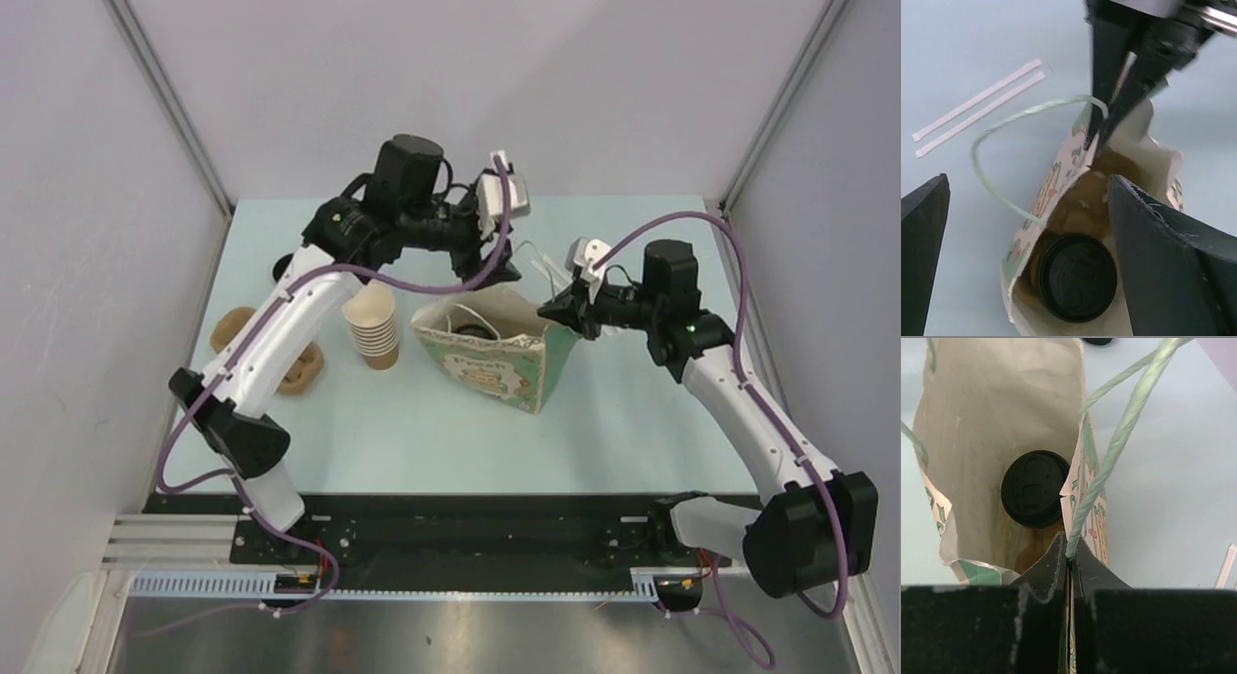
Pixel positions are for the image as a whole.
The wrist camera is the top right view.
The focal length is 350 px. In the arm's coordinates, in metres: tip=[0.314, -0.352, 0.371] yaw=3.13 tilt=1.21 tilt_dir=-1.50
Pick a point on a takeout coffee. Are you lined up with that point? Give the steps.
Takeout coffee: at (1075, 276)
Going straight down, the gripper lands at: (1083, 231)
Error right in the picture ≈ -0.003 m
Error up in the picture ≈ -0.050 m
Picture right, in the arm's axes = (cos(yaw), sin(yaw)) = (cos(3.13), sin(3.13)) = (-1.000, 0.012)
Picture up, in the arm's axes = (-sin(yaw), cos(yaw)) = (-0.012, -1.000)
Move = error right × picture right + error up × picture up = -0.003 × (-1.000, 0.012) + (-0.050) × (-0.012, -1.000) = (0.004, 0.050) m
Goal = tip + move = (0.314, -0.352) + (0.004, 0.050) = (0.318, -0.302) m
Length of the move = √(0.004² + 0.050²) = 0.050 m
Lined up (within 0.02 m)? 0.050 ≥ 0.02, so no
